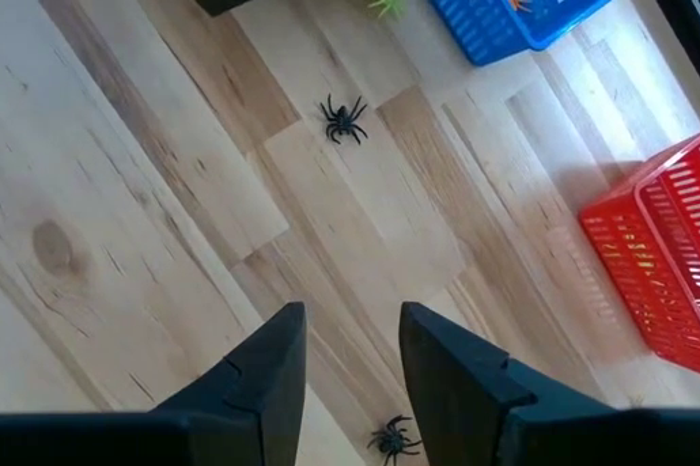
Gust hitting the red basket at pixel <688, 306> on its outward-facing side: would it move left or right in the photo? left
Sharing only one half of the picture, right or left, which half would mostly leave out the red basket at pixel <688, 306>? left
